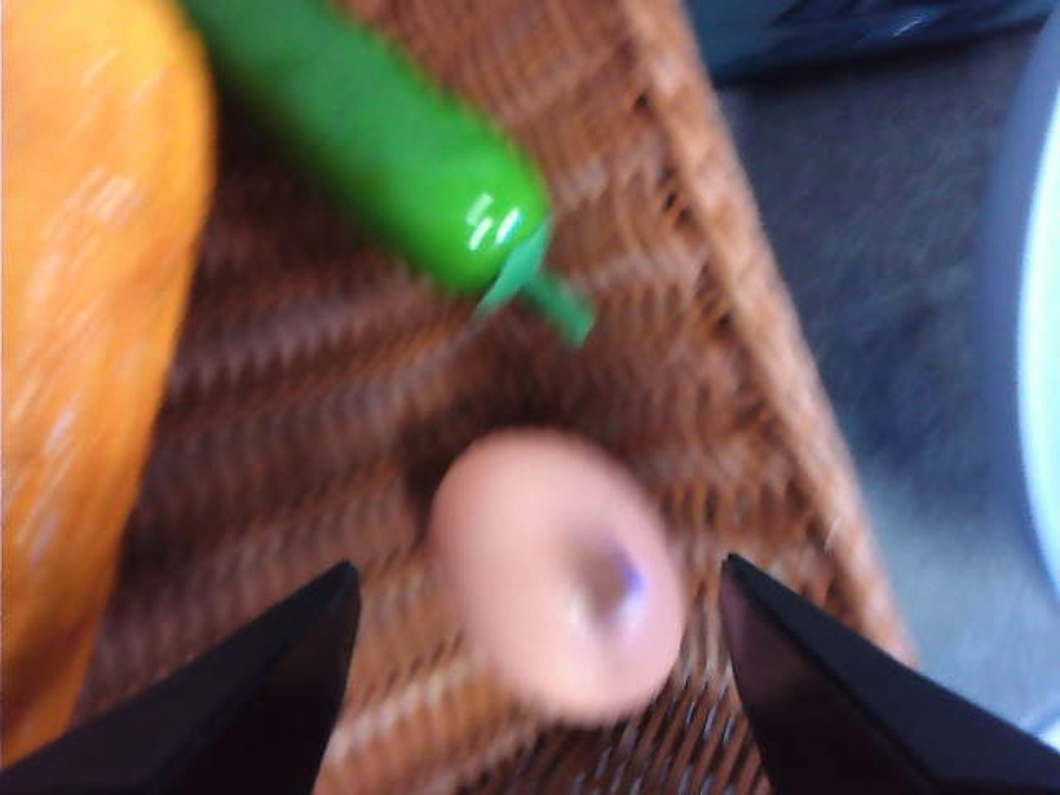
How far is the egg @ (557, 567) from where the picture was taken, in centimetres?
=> Roughly 14 centimetres.
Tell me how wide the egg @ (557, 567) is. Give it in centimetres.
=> Looks like 4 centimetres.
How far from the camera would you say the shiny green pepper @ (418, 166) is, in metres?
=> Its depth is about 0.14 metres.
